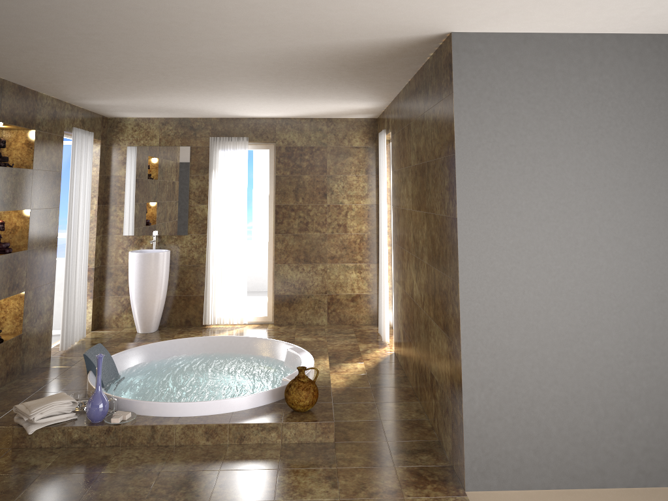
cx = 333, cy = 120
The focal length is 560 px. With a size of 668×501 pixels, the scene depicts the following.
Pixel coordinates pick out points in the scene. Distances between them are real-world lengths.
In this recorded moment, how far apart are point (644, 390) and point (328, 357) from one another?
2.66 meters

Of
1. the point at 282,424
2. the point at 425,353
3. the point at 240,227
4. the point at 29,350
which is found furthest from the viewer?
the point at 240,227

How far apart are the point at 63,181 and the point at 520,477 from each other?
5612mm

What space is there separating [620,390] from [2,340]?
180 inches

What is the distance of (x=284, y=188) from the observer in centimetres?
693

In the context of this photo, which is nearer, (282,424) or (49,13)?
(49,13)

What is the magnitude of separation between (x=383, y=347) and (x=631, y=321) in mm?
3117

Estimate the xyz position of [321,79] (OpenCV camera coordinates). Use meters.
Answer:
(-0.11, -0.34, 4.66)

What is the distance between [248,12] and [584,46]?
6.42 feet

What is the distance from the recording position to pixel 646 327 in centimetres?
312

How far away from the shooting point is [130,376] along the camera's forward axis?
15.1 ft

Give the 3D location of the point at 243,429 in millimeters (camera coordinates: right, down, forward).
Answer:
(-570, 1949, 3559)

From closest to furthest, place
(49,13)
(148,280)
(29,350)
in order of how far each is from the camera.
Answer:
(49,13)
(29,350)
(148,280)

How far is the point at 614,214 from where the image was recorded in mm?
3196

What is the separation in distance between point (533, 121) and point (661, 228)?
0.93 meters

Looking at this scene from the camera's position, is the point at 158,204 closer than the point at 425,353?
No

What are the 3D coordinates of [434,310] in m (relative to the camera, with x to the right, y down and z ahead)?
(0.67, 1.26, 3.75)

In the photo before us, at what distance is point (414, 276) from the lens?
4.48 metres

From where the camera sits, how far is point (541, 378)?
3.07m

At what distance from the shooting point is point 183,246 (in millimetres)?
6801

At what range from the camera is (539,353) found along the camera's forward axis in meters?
3.08

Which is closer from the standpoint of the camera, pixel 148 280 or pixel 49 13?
pixel 49 13

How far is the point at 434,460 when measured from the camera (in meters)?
3.33
